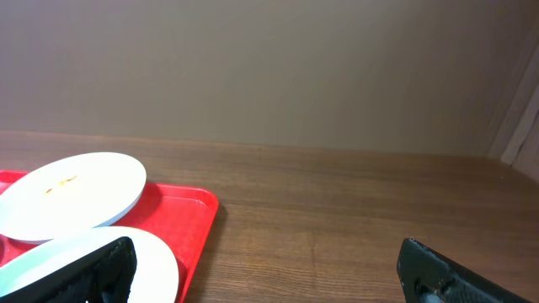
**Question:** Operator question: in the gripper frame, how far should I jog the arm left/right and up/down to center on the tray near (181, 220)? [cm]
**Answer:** left 11.9 cm, then down 17.2 cm

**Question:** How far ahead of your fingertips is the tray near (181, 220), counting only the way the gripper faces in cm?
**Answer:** 22.9 cm

